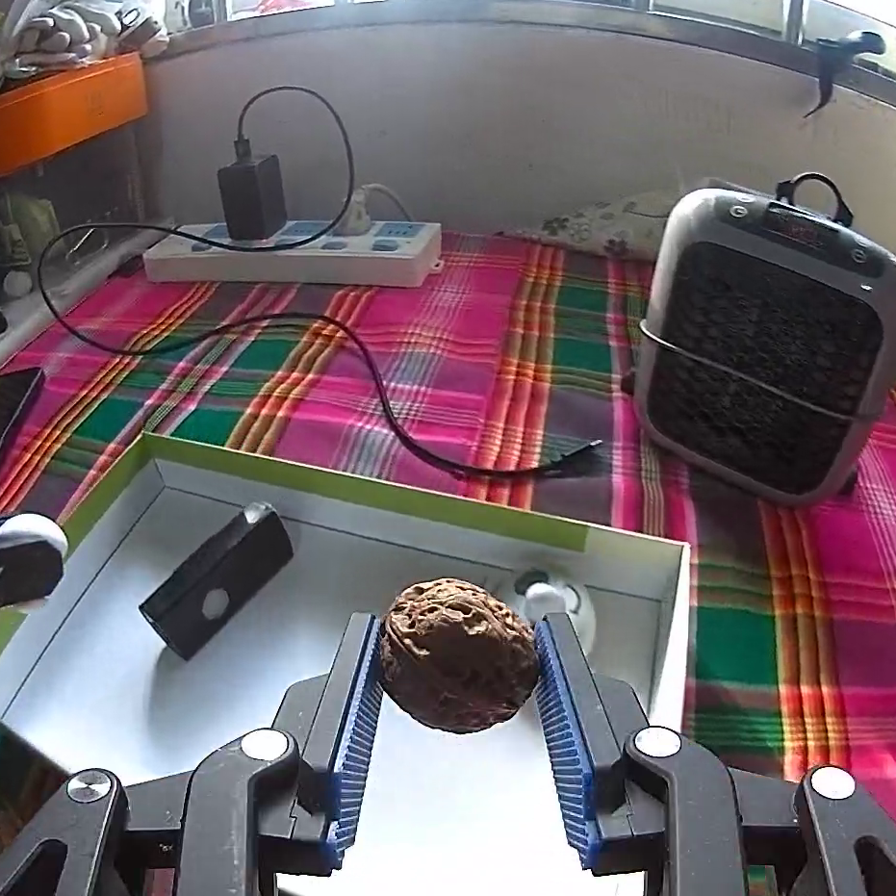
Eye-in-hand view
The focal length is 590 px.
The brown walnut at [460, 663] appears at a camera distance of 0.101m.
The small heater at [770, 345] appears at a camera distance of 0.215m.
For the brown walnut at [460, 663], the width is 0.031m.
